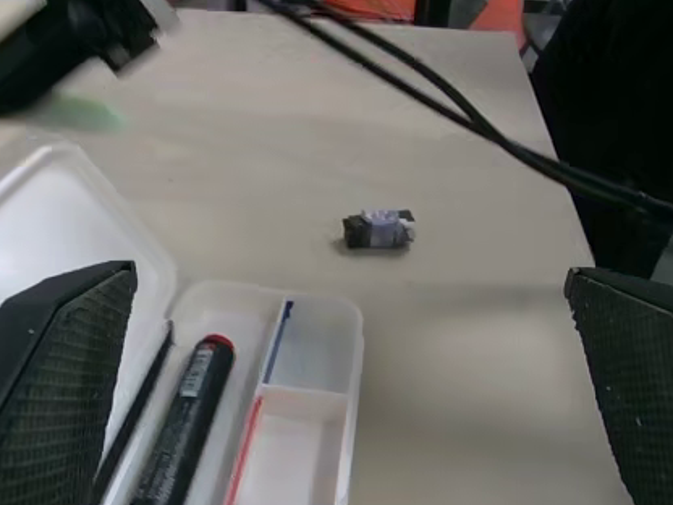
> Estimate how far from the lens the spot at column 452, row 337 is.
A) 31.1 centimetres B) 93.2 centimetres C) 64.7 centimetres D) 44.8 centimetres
A
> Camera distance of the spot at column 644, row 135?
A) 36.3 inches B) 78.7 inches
A
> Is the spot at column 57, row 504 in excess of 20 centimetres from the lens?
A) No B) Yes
A
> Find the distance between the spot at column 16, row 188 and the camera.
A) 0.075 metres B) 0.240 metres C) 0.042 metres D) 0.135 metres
B
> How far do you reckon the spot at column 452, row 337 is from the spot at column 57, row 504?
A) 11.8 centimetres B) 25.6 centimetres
B
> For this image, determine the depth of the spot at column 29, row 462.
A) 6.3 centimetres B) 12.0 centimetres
A
